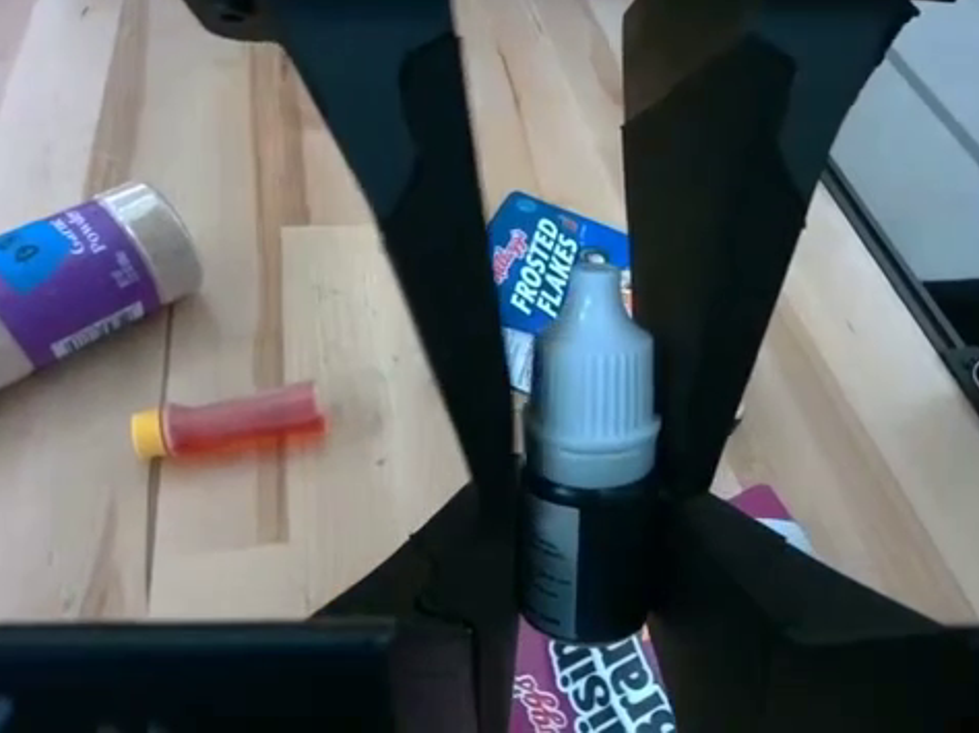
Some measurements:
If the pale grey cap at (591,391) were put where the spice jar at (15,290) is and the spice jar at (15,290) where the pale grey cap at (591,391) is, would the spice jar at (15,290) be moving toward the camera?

yes

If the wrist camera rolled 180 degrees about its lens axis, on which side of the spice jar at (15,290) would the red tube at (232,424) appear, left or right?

left

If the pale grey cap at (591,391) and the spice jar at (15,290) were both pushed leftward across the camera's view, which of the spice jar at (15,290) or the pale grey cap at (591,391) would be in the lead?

the spice jar

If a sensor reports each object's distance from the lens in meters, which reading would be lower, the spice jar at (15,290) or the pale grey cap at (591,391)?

the pale grey cap

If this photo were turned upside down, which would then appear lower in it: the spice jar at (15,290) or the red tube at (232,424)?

the spice jar

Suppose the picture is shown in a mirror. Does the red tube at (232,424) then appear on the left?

no

